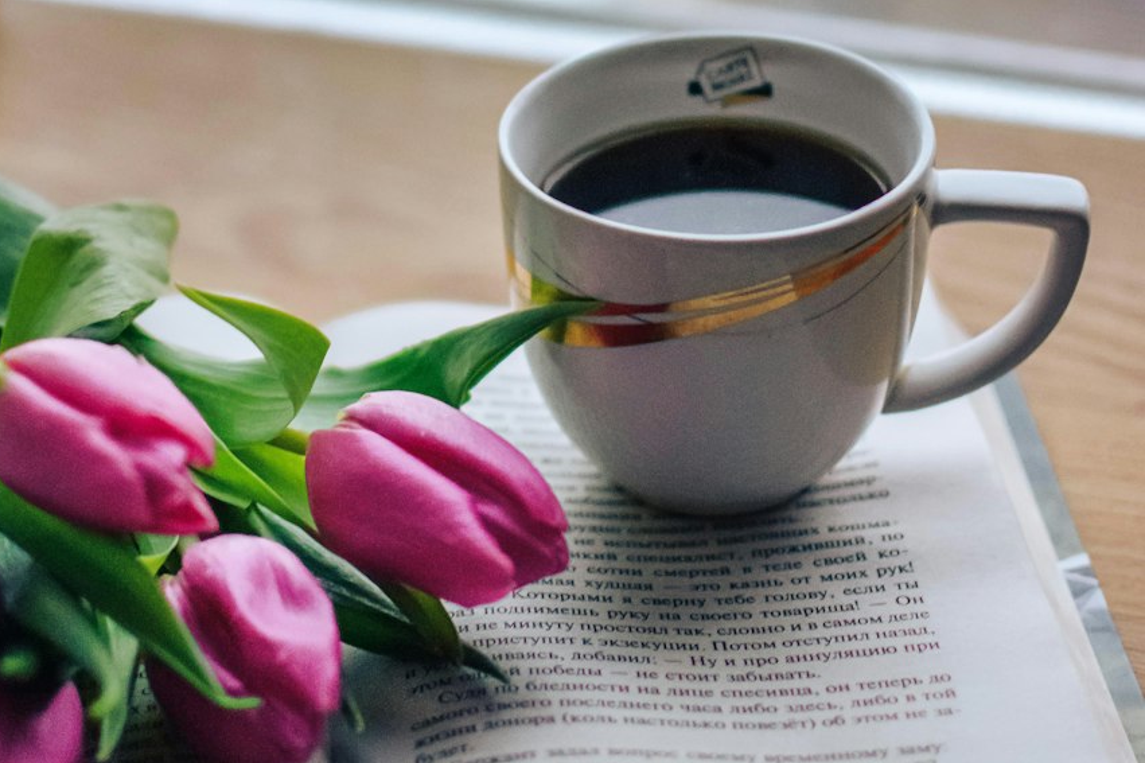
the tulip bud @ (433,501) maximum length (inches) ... 2
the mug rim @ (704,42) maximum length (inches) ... 3
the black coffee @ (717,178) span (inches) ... 3
